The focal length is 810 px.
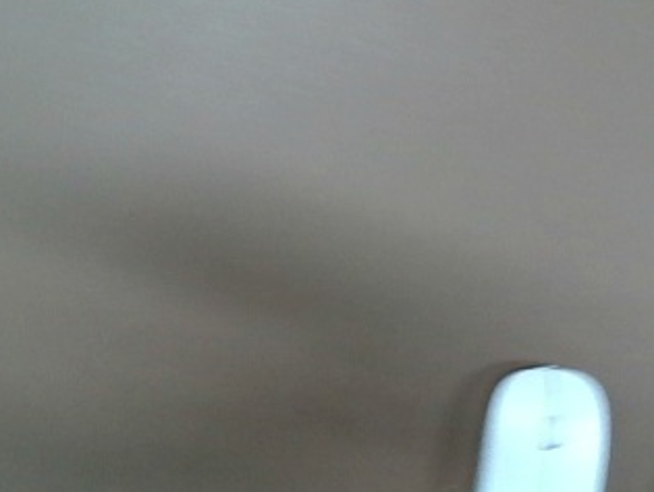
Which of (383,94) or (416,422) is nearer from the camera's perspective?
(383,94)

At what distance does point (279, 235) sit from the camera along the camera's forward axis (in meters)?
0.359

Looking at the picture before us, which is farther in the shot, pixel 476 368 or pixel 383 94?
pixel 476 368

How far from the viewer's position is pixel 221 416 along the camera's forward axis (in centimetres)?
37.5

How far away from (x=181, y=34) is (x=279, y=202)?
8.1cm

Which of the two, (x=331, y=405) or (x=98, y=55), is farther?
(x=331, y=405)

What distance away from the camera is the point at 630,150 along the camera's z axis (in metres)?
0.365

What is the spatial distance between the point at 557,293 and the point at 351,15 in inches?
6.29

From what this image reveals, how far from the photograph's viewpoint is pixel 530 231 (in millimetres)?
369

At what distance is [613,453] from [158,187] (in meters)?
0.257

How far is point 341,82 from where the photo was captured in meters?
0.347

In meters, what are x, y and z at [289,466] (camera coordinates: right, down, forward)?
(-0.017, 0.104, 0.383)

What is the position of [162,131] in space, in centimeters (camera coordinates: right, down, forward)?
(-6.9, -4.8, 34.5)

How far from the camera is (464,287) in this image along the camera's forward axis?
37.2cm

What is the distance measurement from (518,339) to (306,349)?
3.97 inches

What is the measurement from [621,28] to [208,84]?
18.4 centimetres

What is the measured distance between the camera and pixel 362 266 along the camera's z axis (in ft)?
1.199

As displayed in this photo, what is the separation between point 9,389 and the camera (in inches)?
14.31

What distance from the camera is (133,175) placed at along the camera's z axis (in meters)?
0.348

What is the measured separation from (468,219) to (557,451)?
0.120 metres

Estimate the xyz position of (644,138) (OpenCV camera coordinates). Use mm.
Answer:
(148, -50, 364)
